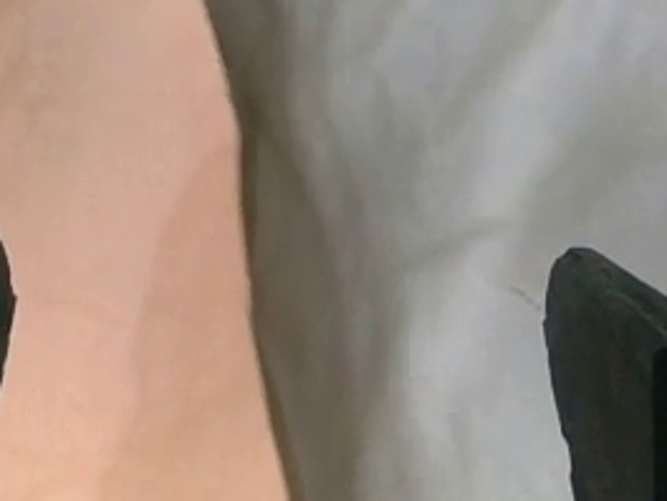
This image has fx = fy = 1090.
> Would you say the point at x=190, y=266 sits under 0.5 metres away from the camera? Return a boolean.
True
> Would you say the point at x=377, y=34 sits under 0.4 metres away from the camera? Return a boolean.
True
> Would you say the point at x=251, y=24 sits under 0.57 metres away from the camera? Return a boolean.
True
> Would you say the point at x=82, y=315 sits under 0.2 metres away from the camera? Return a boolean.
False
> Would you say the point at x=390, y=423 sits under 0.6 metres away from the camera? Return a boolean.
True
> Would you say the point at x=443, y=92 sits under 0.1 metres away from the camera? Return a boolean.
False
